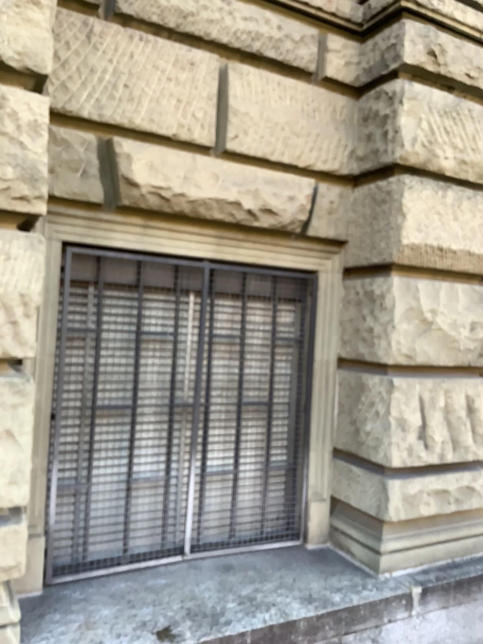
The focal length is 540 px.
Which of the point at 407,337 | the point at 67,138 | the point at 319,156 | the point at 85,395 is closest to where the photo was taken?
the point at 67,138

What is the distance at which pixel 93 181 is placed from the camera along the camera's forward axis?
2.38 meters

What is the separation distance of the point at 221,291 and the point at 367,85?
1.38 meters

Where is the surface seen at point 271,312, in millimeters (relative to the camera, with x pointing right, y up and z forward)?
(177, 17, 3092)

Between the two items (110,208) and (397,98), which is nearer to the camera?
(110,208)

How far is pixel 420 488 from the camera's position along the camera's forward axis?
9.16 ft

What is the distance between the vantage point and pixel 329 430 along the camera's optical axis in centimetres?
308

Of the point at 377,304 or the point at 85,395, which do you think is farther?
the point at 377,304

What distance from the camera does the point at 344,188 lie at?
2982 mm

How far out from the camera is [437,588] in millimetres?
2725

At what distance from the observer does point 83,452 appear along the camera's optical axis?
2.58 meters

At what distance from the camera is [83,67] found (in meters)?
2.35

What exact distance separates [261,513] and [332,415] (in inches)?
27.3

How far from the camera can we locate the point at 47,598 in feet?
7.56

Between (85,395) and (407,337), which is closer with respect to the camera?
(85,395)

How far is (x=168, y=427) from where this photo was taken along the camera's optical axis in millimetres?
2848

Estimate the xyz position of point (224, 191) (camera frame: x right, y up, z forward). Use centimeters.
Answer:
(-8, 59, 259)

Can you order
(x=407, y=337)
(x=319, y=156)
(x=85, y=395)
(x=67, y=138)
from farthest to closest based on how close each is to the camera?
(x=319, y=156)
(x=407, y=337)
(x=85, y=395)
(x=67, y=138)

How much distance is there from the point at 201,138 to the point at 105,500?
182cm

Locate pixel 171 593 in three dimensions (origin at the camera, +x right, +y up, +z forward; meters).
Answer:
(-0.30, -1.22, 2.38)

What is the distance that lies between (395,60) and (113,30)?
1.46m

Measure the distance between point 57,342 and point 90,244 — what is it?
471 mm

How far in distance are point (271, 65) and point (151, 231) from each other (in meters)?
1.10
